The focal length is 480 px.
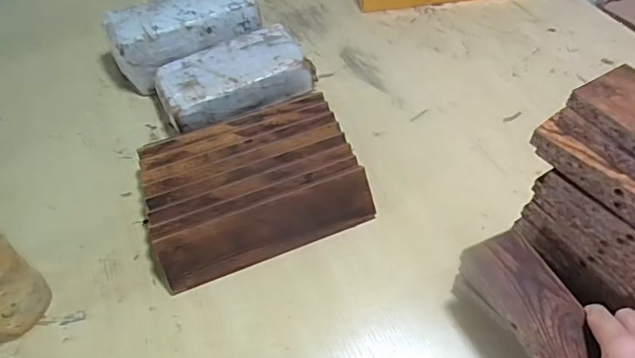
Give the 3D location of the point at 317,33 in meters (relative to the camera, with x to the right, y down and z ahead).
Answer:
(0.001, -0.244, 0.815)

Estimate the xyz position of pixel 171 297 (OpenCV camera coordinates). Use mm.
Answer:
(-159, 129, 527)

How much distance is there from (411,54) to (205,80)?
0.334 m

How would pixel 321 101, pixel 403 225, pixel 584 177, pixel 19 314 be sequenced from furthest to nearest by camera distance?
1. pixel 321 101
2. pixel 403 225
3. pixel 19 314
4. pixel 584 177

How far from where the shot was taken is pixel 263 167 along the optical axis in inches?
22.66

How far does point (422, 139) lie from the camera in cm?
66.1

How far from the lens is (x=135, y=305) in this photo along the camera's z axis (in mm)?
522

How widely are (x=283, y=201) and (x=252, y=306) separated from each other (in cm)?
12.3

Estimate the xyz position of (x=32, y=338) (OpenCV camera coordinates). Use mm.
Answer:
(-303, 169, 515)

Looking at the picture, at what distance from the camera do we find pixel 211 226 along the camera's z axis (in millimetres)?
541

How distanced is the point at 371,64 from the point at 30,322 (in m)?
0.566

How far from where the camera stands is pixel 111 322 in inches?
20.19

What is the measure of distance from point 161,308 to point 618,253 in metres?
0.439

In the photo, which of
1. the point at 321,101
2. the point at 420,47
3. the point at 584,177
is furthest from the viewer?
the point at 420,47

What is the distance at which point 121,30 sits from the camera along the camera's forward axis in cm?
66.6

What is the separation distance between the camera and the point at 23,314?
492 mm

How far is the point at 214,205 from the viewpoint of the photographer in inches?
21.59

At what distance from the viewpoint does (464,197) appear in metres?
0.600

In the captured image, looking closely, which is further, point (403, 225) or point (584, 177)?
point (403, 225)

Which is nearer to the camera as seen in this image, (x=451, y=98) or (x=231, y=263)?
(x=231, y=263)

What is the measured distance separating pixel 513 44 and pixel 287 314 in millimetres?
573

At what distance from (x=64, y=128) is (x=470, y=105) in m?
0.588

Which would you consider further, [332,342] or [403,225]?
[403,225]
